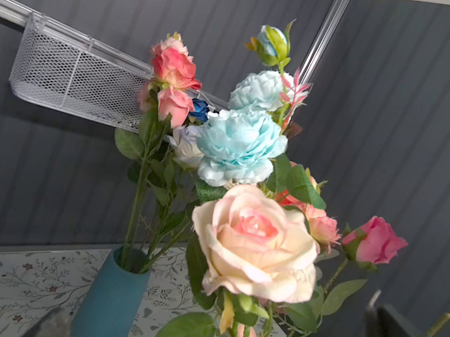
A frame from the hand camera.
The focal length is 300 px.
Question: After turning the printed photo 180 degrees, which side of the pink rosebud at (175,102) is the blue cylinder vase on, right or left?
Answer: Right

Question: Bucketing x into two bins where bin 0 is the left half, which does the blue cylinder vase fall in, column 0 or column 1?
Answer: Column 0

